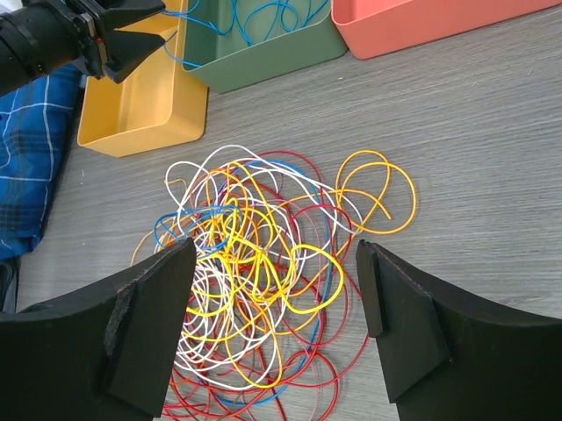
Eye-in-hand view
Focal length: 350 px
1. tcp to the green tray at x=233, y=65 along the approach axis, how far
(in mm) Digits only.
275
2. Can you tell me the distance from the gripper's fingers to the yellow bin at x=156, y=110? (in mm) Digits only.
415
3. Compute the distance along the gripper's forward axis from the finger tips to the orange bin at x=375, y=28. (in mm) Digits only.
230
4. Does the end effector have to travel left to line up with the orange bin at x=375, y=28?
no
